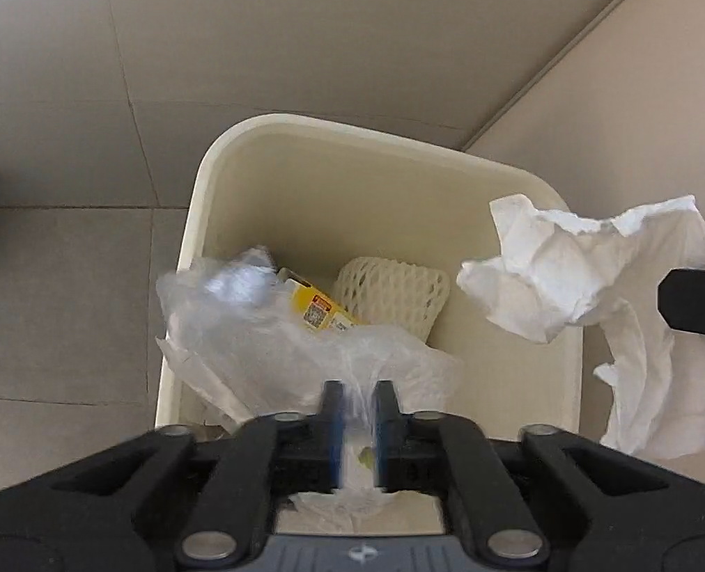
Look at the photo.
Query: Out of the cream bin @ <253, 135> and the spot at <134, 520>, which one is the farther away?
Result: the cream bin @ <253, 135>
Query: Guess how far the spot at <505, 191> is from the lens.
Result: roughly 0.275 m
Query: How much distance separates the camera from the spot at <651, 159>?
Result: roughly 0.266 m
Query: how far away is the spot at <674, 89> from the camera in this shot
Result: roughly 0.241 m
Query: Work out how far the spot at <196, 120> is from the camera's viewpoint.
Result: roughly 0.438 m
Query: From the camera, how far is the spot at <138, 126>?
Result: roughly 0.436 m
